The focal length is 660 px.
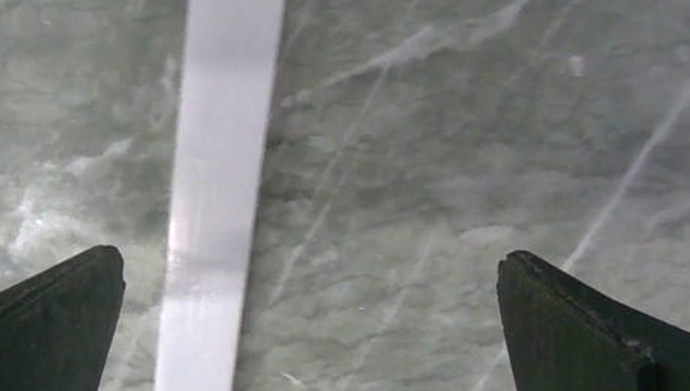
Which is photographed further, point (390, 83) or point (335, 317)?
point (335, 317)

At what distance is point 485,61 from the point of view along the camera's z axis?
0.574 feet

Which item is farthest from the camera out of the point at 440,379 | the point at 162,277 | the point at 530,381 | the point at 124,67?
the point at 440,379

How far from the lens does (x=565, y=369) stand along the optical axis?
0.350ft

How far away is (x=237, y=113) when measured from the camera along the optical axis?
171 mm

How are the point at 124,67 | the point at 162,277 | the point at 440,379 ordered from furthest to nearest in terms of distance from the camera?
the point at 440,379 → the point at 162,277 → the point at 124,67

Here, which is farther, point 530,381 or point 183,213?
point 183,213

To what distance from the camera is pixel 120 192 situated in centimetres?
17.4

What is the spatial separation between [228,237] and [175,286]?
0.021m

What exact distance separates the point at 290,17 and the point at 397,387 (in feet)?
0.387

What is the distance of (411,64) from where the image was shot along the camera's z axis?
0.173m

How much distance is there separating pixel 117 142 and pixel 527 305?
0.110m

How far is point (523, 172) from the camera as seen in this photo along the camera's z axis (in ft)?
0.617

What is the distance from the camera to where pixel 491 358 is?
20.9 cm

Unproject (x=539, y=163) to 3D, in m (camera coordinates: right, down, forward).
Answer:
(0.055, -0.009, 0.188)

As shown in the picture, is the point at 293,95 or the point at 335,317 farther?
the point at 335,317

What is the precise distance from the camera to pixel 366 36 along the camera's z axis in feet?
0.553

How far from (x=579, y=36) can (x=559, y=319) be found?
0.096 m

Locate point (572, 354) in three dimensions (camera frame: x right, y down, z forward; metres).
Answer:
(0.036, 0.025, 0.103)

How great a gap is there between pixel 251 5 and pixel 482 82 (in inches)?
2.54

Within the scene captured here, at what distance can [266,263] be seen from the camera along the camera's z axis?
187mm

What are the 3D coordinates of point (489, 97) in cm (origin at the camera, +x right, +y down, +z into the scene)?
(3.9, -2.7, 17.9)

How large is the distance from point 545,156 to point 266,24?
8.6 cm
